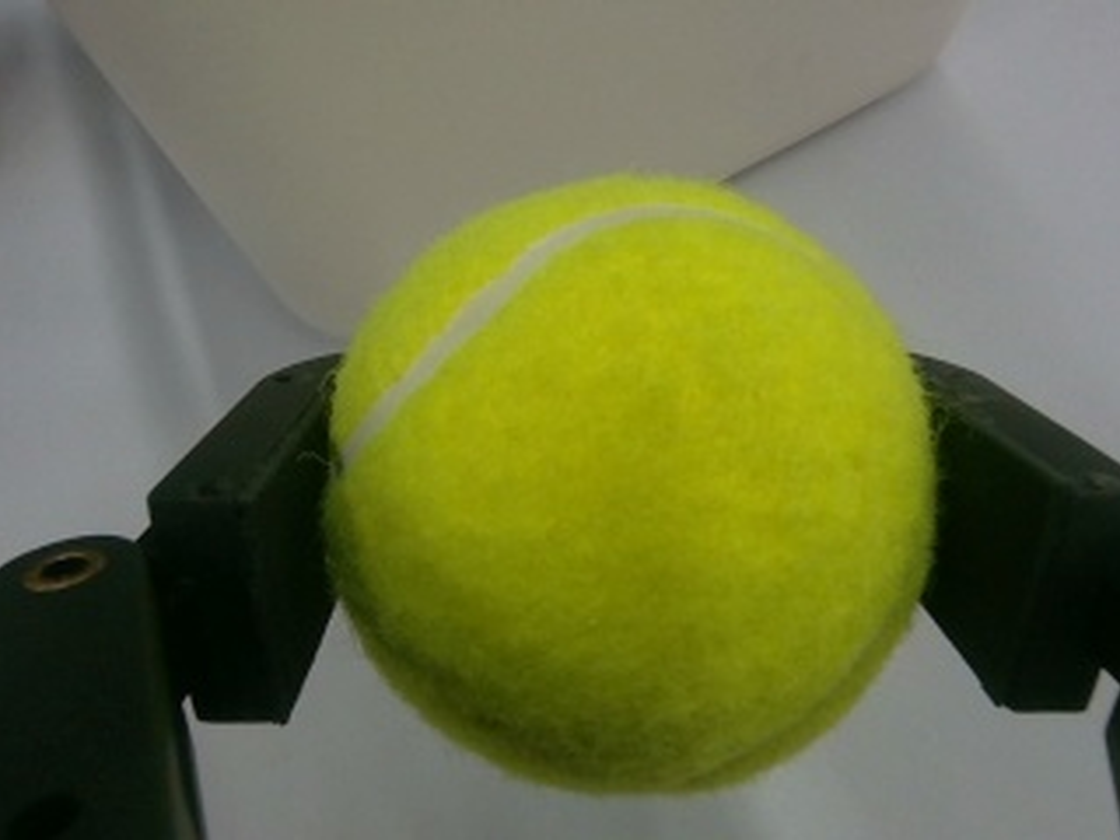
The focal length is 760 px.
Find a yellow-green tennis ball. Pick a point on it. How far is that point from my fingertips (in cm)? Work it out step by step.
Where the fingertips would meet: at (618, 463), depth ≈ 11.2 cm
Yellow-green tennis ball: at (628, 498), depth ≈ 7.1 cm
Forward = object depth - fingertip depth = 7.1 - 11.2 = -4.1 cm
Right of the fingertips ≈ -0.2 cm
Down from the fingertips ≈ 0.1 cm
Straight-line distance = sqrt(forward^2 + right^2 + down^2) = sqrt((-4.1)^2 + (-0.2)^2 + 0.1^2) = 4.1 cm
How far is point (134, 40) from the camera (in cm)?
12.9
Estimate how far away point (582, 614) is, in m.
0.071
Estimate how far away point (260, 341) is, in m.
0.243
